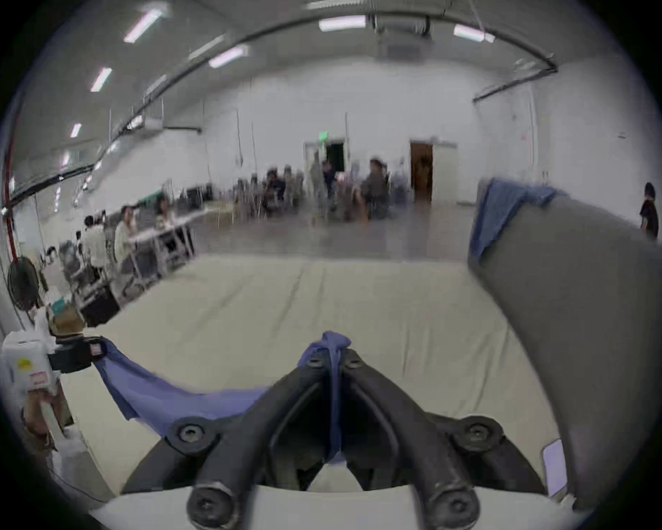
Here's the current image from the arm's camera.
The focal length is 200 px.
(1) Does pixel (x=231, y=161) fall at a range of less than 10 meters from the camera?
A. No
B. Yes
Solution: B
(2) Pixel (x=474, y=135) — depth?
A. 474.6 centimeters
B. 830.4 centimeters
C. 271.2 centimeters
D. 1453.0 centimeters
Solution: A
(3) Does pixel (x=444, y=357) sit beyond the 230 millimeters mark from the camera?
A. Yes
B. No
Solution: A
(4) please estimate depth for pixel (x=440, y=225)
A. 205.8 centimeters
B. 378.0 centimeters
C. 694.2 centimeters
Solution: B
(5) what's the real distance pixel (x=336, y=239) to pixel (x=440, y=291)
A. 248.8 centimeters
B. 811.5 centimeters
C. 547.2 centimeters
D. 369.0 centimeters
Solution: A
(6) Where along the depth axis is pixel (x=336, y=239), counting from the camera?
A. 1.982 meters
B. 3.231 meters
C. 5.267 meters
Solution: B
